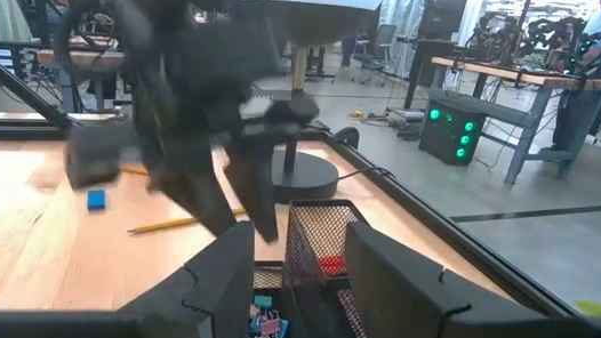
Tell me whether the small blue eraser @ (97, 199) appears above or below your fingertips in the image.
above
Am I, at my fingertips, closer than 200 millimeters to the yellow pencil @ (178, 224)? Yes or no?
no
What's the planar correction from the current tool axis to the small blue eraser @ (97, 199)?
left: 222 millimeters and down: 131 millimeters
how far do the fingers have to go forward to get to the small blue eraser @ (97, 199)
~345 millimeters
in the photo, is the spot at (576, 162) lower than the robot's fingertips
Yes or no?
no
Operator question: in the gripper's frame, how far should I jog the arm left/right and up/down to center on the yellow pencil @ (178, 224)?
left: 110 millimeters and down: 146 millimeters
